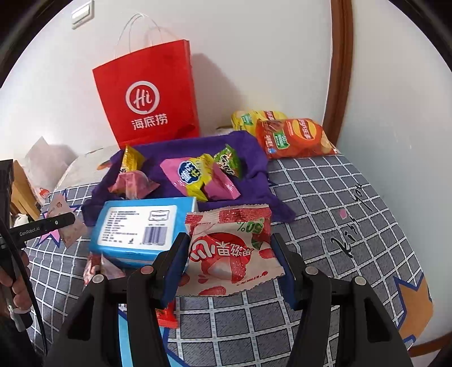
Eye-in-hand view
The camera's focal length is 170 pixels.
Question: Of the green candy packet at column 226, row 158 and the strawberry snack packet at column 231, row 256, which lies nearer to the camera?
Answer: Of the green candy packet at column 226, row 158 and the strawberry snack packet at column 231, row 256, nearest the camera position is the strawberry snack packet.

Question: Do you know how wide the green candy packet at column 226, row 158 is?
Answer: A gripper closing on the green candy packet at column 226, row 158 needs an opening of about 37 mm.

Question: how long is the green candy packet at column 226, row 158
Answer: The longest side of the green candy packet at column 226, row 158 is approximately 58 mm.

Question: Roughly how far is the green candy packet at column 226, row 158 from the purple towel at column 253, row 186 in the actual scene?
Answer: The distance of the green candy packet at column 226, row 158 from the purple towel at column 253, row 186 is about 72 mm.

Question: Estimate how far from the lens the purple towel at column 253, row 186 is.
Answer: From where the picture was taken, the purple towel at column 253, row 186 is about 291 mm away.

